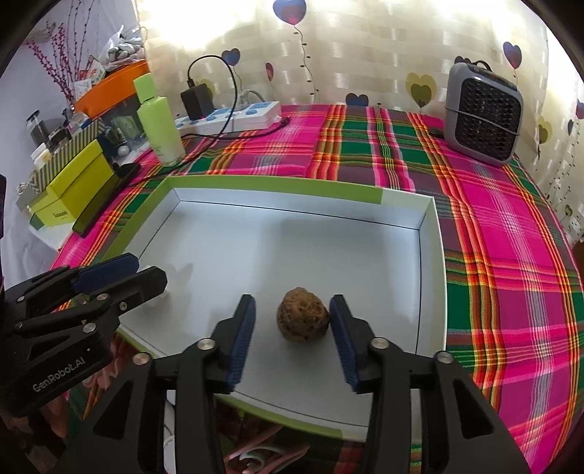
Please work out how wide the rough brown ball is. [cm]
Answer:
2.7 centimeters
